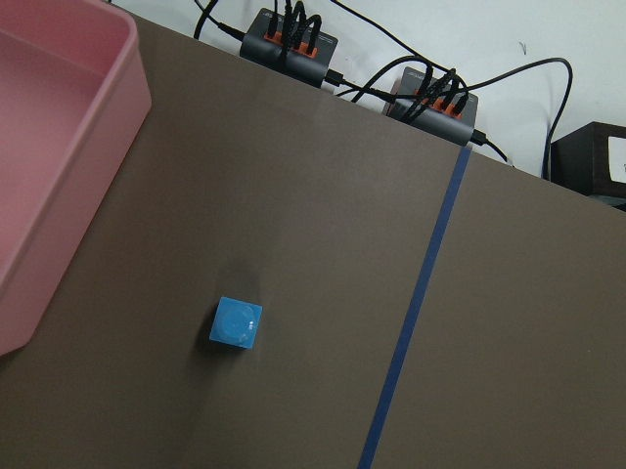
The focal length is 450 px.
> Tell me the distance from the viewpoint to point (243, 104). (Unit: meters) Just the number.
0.390
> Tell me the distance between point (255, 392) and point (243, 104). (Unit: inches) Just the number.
9.4
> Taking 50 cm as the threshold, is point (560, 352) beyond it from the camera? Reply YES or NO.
NO.
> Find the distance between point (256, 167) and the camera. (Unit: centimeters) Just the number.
38.3
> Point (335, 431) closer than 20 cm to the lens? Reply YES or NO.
NO.
